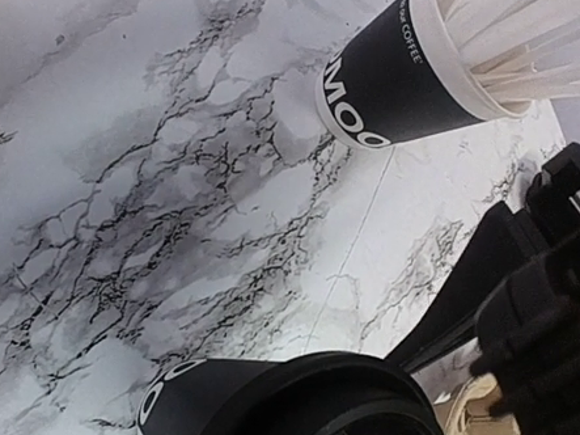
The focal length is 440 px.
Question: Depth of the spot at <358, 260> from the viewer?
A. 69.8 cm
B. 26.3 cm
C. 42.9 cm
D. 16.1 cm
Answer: B

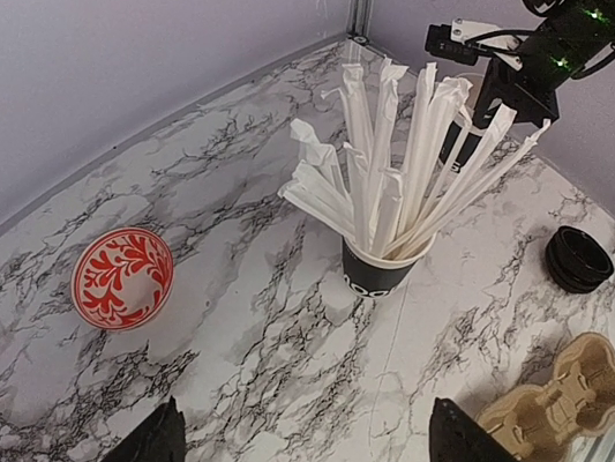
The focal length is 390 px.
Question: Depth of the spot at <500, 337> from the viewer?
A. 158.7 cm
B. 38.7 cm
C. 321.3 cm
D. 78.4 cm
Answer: B

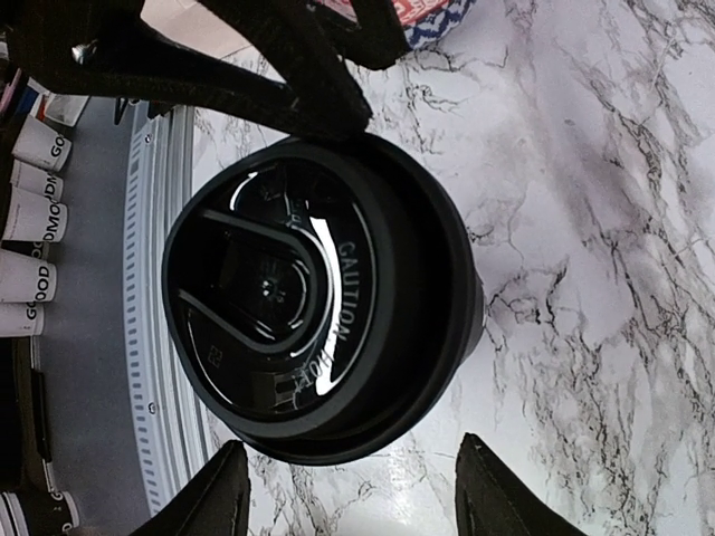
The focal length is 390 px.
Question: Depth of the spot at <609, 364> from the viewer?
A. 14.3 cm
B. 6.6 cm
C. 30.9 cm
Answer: A

